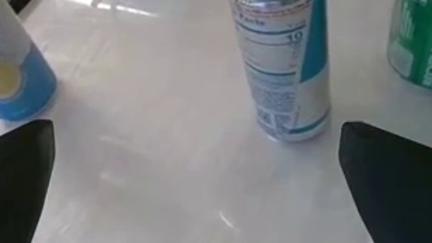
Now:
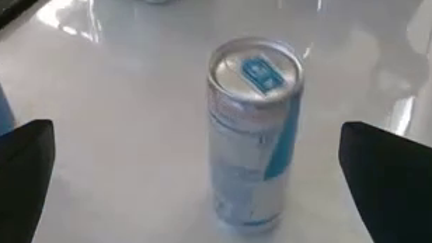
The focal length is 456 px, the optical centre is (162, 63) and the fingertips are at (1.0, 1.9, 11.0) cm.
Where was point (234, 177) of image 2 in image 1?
[271, 83]
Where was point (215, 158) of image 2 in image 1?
[249, 69]
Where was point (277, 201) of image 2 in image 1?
[320, 103]
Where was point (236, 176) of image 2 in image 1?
[272, 82]
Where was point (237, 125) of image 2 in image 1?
[264, 27]
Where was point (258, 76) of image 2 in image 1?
out of view
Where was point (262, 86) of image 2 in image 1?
out of view
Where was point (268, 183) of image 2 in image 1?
[307, 84]
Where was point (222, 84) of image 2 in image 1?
out of view
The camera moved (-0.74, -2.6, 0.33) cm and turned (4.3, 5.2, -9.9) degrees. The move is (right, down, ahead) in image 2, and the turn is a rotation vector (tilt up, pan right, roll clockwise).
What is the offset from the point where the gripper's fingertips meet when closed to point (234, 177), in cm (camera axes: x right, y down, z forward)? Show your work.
In image 1: (271, 83)
Lens distortion: small
Without the rotation = (271, 83) rotated by (-4.3, -5.2, 9.9) degrees = (221, 131)
Disparity in y = 131 - 177 = -46 px
Pixels from centre = 131 - 63 = 68 px
Depth = (focal length × move down - pixels from centre × move ahead) / disparity = (456 × (-2.6) - 68 × 0.33) / (-46) = (-1185.6 - 22.44) / (-46) = -1208.04 / (-46) = 26.3 cm
Right of the camera = (x - centre x) × depth / focal length = (234 - 162) × 26.3 / 456 = 4.2 cm
Down from the camera = (y - centre y) × depth / focal length = (177 - 63) × 26.3 / 456 = 6.6 cm
Offset = (right, down, depth) - fingertips = (4.2, 6.6, 26.3) - (1.0, 1.9, 11.0) = (3.2, 4.7, 15.3) cm
Would closing now pinch that exact spot? no
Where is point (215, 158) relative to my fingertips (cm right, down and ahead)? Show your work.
In image 1: (249, 69)
Lens distortion: small
Without the rotation = (249, 69) rotated by (-4.3, -5.2, 9.9) degrees = (202, 114)
Disparity in y = 114 - 158 = -44 px
Pixels from centre = 114 - 63 = 51 px
Depth = (focal length × move down - pixels from centre × move ahead) / disparity = (456 × (-2.6) - 51 × 0.33) / (-44) = (-1185.6 - 16.83) / (-44) = -1202.43 / (-44) = 27.3 cm
Right of the camera = (x - centre x) × depth / focal length = (215 - 162) × 27.3 / 456 = 3.2 cm
Down from the camera = (y - centre y) × depth / focal length = (158 - 63) × 27.3 / 456 = 5.7 cm
Offset = (right, down, depth) - fingertips = (3.2, 5.7, 27.3) - (1.0, 1.9, 11.0) = (2.2, 3.8, 16.3) cm
Would closing now pinch that exact spot? no
